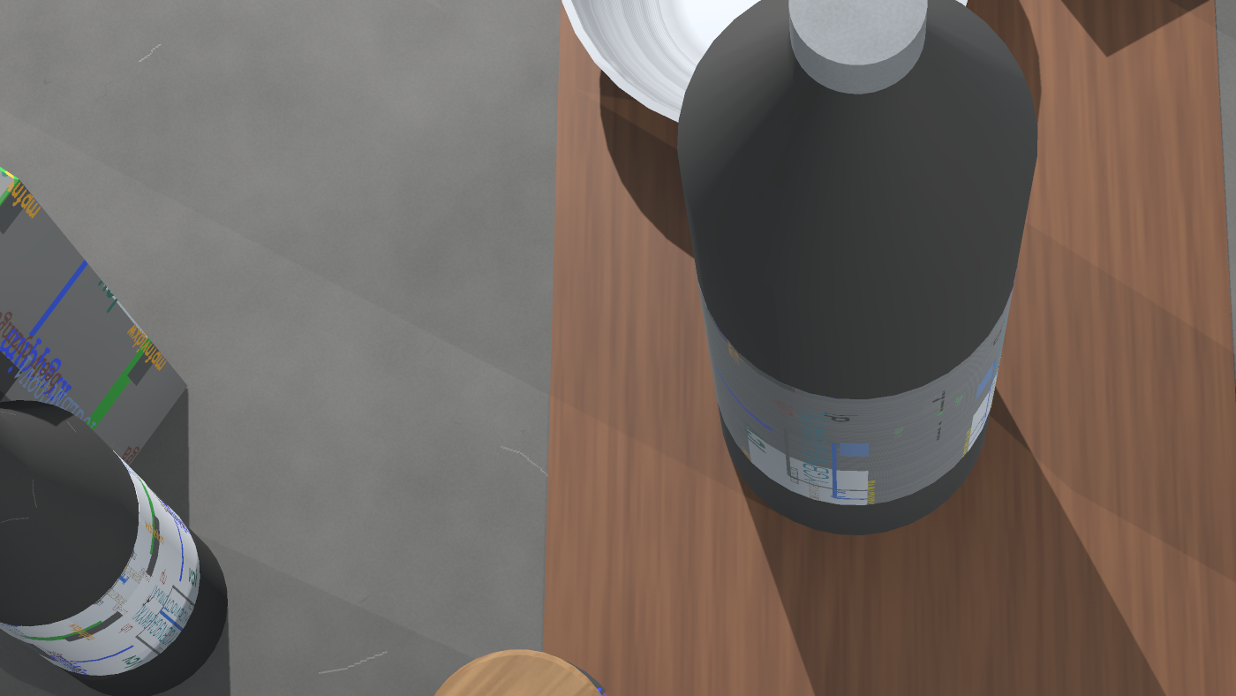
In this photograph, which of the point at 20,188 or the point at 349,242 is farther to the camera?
the point at 349,242

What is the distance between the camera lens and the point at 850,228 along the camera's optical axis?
0.62 m

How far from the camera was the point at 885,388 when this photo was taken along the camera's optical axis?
0.70 m

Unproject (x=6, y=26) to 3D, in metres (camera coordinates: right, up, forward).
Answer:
(-0.216, 0.113, 0.941)

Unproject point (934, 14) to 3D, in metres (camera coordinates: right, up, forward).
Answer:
(0.073, 0.077, 0.619)

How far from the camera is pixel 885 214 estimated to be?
61.9 cm

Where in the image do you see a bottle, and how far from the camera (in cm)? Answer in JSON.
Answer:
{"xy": [856, 247], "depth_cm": 62.6}

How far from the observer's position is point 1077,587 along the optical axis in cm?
85.0

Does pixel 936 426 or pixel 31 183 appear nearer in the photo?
pixel 936 426

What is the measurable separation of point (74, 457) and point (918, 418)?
0.23m

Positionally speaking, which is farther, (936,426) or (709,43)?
(709,43)

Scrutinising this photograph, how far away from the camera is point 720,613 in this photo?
0.86 m

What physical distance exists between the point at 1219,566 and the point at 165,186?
37.5 centimetres

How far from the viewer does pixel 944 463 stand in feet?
2.65

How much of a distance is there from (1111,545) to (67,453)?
1.098 ft

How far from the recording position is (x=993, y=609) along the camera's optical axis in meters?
0.85

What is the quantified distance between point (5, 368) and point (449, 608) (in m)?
0.17

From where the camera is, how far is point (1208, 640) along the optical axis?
0.84m
